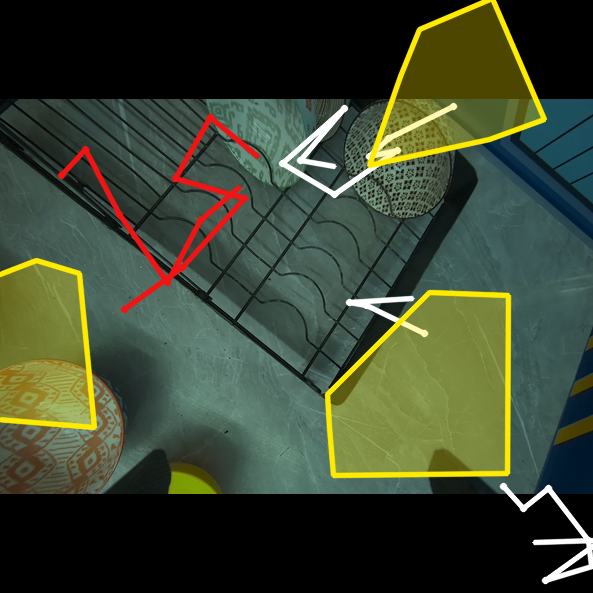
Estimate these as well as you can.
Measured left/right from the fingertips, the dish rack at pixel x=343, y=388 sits four centimetres to the right.
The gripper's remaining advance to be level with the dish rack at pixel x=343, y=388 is thirteen centimetres.
